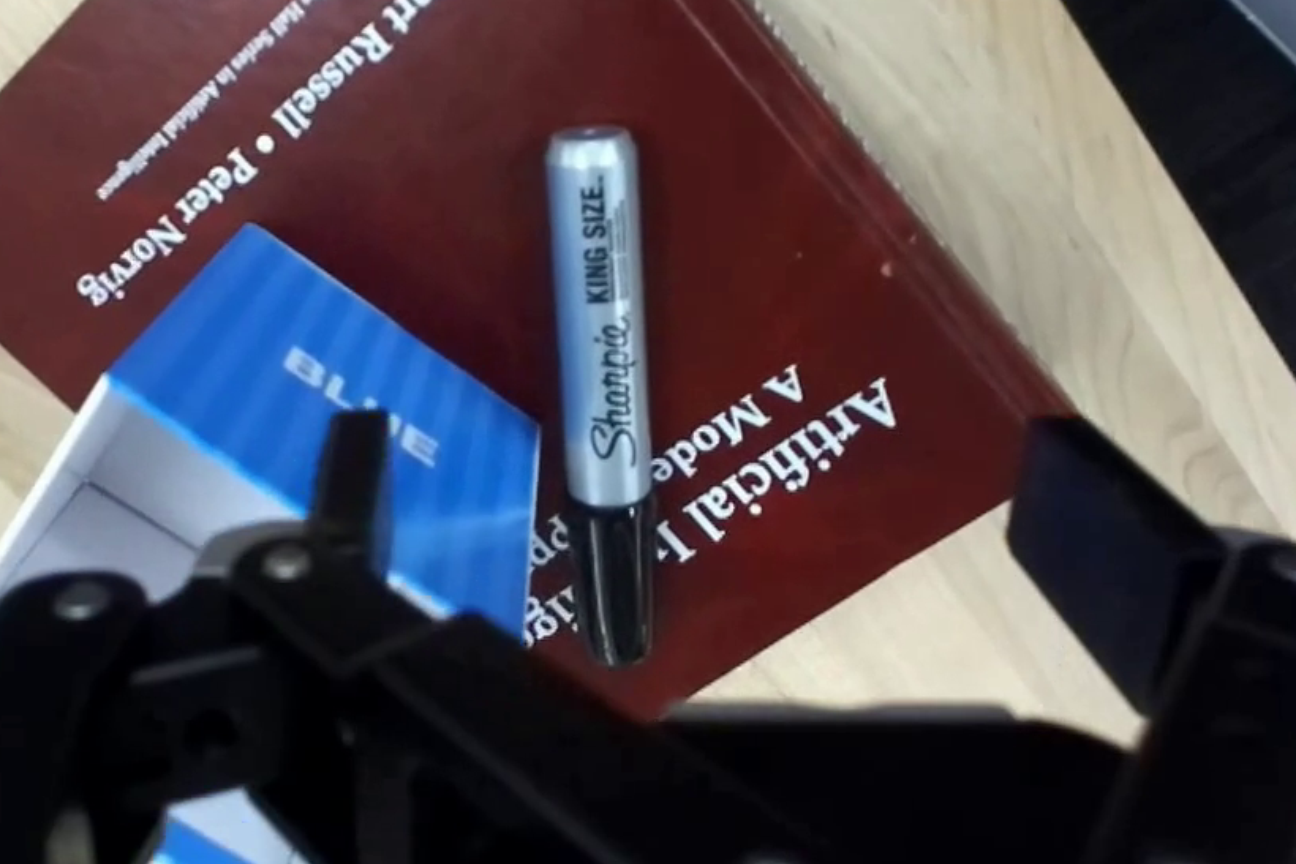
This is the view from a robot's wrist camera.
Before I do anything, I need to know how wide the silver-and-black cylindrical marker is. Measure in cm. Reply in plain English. The silver-and-black cylindrical marker measures 2.0 cm across.
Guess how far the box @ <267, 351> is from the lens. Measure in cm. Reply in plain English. The box @ <267, 351> sits 24.2 cm from the camera.
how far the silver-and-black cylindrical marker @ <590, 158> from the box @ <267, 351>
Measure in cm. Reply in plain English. The silver-and-black cylindrical marker @ <590, 158> and the box @ <267, 351> are 8.1 cm apart.
